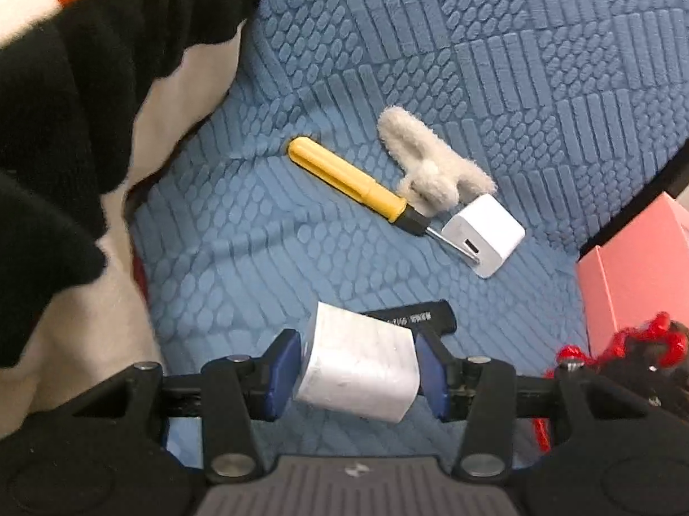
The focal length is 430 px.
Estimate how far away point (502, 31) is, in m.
0.276
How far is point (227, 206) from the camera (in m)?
0.270
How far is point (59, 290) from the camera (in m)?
0.110
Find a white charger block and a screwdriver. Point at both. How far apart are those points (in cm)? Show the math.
White charger block: pixel (487, 229), depth ≈ 31.7 cm
Screwdriver: pixel (308, 153), depth ≈ 30.7 cm
Offset in the image plane ≈ 14.7 cm
Depth offset = 31.7 - 30.7 = 1.0 cm
Total distance = √(offset in the image plane² + depth offset²) = √(14.7² + 1.0²) = 14.7 cm
